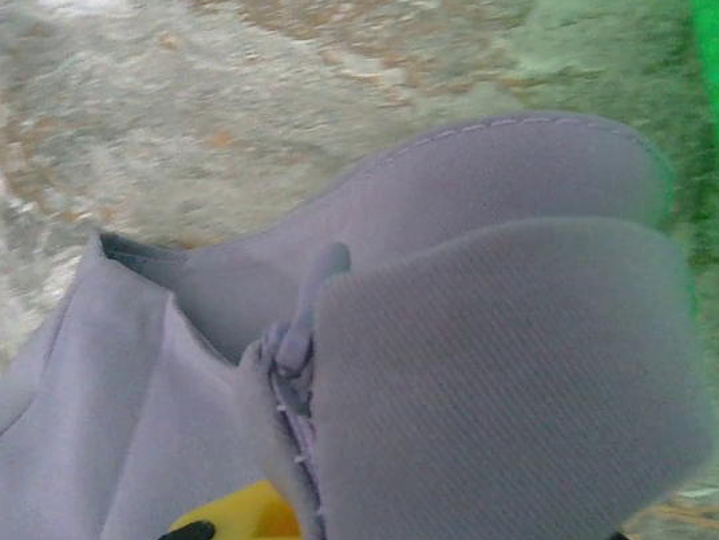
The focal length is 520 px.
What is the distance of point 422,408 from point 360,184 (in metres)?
0.111

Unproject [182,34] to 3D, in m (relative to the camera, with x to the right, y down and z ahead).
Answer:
(-0.061, -0.081, 0.181)

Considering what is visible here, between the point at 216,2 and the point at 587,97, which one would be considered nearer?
the point at 587,97

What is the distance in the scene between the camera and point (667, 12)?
0.488 feet

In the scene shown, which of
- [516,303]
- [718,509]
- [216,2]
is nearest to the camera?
[516,303]

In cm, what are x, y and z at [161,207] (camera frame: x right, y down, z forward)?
(-6.8, -2.2, 18.3)

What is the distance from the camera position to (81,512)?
184mm

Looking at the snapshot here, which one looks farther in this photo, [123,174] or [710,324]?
[123,174]

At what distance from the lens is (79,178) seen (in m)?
0.189

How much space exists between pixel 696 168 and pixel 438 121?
78 millimetres

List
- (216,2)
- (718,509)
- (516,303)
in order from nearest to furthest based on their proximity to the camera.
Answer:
(516,303), (718,509), (216,2)

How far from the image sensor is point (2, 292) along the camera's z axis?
0.196 m

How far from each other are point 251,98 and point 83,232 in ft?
0.251

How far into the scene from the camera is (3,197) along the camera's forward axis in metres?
0.196

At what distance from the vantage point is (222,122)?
178 millimetres

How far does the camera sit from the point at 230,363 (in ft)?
0.558

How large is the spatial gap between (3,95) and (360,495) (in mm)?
210

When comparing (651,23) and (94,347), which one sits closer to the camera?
(651,23)

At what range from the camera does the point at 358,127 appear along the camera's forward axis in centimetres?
16.8

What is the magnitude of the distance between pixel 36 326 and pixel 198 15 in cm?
12.4

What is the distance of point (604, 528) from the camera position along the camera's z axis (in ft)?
0.178

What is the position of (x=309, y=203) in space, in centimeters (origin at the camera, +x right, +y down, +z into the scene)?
(-1.6, -2.2, 17.0)

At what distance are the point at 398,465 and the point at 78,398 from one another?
0.532ft
